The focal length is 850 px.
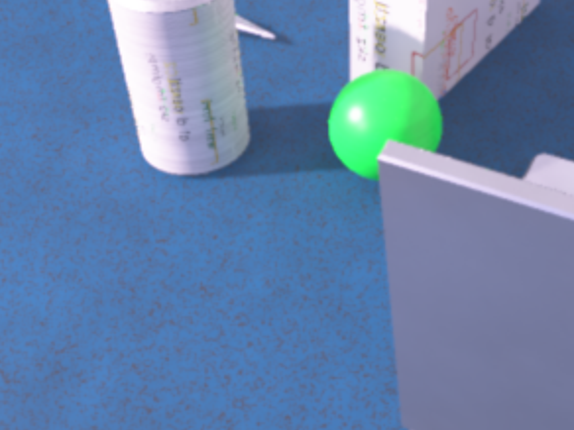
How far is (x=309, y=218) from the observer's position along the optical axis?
1.641 ft

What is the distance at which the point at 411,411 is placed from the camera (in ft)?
1.224

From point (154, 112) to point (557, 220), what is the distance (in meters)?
0.316

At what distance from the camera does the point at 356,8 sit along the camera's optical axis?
0.536 m

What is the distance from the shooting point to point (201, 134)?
507mm

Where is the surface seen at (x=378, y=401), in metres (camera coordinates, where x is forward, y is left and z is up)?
(0.411, -0.044, -0.088)

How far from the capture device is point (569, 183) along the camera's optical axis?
1.603 ft

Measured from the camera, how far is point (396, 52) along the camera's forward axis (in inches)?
21.11

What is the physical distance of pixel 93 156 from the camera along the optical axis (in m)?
0.552

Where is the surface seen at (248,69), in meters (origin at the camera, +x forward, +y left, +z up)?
(0.609, 0.027, 0.103)

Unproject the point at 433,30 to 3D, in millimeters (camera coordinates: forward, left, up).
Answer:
(520, -91, 115)

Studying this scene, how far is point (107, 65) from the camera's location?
62.2 centimetres

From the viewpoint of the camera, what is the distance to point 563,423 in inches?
12.39
